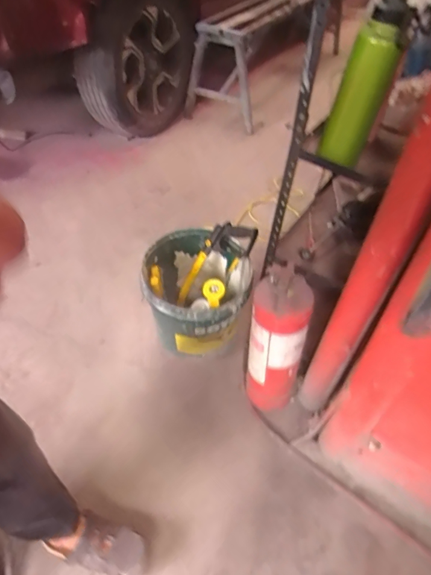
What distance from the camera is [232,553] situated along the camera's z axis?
0.96 meters

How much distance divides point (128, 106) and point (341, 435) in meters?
1.76

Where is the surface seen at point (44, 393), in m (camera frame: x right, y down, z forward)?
(-0.507, 0.316, 1.191)

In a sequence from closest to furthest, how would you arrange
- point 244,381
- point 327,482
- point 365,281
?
1. point 365,281
2. point 327,482
3. point 244,381

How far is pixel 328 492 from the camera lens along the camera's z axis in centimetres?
101.3

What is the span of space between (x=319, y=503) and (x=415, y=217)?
2.353 feet

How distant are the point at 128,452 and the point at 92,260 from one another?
730mm

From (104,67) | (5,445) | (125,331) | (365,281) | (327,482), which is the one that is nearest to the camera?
(5,445)

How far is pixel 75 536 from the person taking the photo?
85.6cm

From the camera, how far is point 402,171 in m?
0.67

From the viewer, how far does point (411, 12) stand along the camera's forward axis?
626 mm

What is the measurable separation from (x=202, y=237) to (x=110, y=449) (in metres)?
0.66

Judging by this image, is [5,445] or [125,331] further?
[125,331]

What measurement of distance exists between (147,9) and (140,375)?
64.79 inches

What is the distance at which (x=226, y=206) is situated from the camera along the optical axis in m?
1.86

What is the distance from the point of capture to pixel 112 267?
152.6 cm

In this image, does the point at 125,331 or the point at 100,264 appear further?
the point at 100,264

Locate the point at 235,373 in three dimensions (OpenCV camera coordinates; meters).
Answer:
(0.059, 0.256, 1.213)

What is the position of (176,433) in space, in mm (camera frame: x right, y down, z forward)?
(-113, 418, 1165)

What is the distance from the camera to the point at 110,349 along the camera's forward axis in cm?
130.3

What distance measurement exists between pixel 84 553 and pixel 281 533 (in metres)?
0.45

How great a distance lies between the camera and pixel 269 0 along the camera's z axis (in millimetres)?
2316
